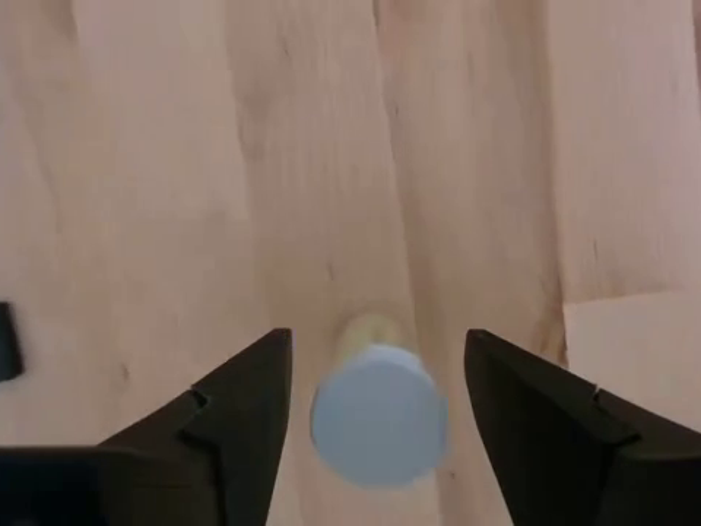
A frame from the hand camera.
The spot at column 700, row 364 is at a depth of 15 centimeters.
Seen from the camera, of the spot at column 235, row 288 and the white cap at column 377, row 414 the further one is the spot at column 235, row 288.
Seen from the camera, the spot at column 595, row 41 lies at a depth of 14 centimeters.
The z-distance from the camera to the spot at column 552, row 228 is 15 centimeters.
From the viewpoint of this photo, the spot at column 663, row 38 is 14 centimeters away.
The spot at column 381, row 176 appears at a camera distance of 15 centimeters.
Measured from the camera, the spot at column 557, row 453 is 7 centimeters away.
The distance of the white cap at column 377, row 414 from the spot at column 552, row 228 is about 9 centimeters.
